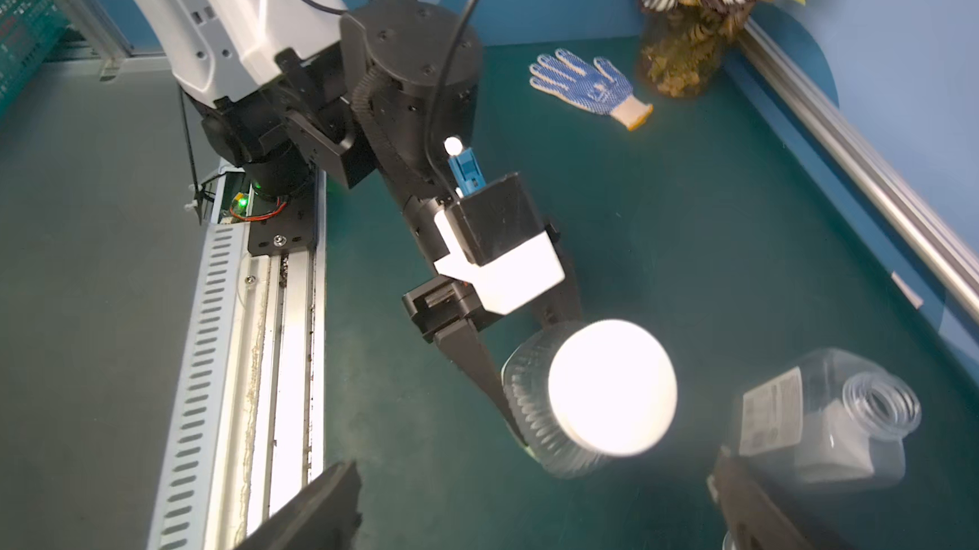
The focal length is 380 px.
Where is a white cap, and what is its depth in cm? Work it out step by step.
Pixel: (613, 390)
Opposite edges: (548, 388), (676, 388)
Size in pixels = 676 - 548 = 128 px
Physical size: about 3.9 cm
Depth = focal length * physical size / size in pixels = 380 * 3.9 / 128 = 11.6 cm
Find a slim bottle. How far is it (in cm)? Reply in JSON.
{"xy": [823, 423], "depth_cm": 27.5}
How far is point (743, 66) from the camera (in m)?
0.70
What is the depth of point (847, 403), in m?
0.27
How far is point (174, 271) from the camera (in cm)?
43.0
